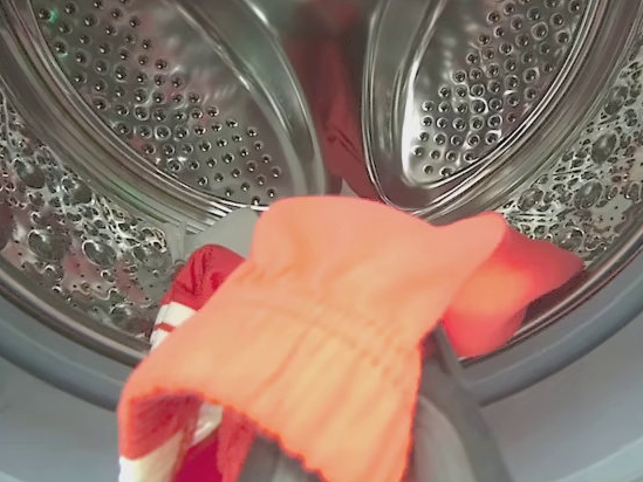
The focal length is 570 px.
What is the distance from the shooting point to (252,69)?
437 mm

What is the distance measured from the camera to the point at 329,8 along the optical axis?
1.340ft

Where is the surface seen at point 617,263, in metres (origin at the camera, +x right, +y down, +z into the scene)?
(0.109, 0.009, 0.204)

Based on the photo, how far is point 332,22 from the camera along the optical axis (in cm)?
41.4

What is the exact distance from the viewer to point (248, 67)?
1.432ft

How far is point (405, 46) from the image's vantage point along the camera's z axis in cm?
42.4

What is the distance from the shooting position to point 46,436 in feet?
0.57

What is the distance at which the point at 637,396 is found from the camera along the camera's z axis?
0.571ft

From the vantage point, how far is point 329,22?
1.359 feet

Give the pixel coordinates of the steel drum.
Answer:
(176,9)
